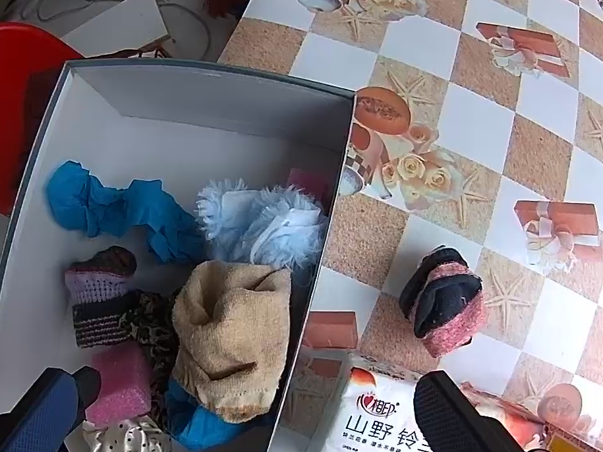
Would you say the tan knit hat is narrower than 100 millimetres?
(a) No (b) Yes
(b)
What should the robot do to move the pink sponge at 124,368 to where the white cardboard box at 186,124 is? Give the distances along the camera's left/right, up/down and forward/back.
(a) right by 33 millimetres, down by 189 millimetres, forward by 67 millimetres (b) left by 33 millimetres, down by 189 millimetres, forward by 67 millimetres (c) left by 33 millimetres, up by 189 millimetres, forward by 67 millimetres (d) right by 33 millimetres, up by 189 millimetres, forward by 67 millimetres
(d)
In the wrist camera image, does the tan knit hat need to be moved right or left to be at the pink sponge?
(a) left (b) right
(a)
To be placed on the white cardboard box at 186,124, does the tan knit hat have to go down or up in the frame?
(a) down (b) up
(b)
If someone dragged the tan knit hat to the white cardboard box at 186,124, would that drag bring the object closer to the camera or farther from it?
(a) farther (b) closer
(a)
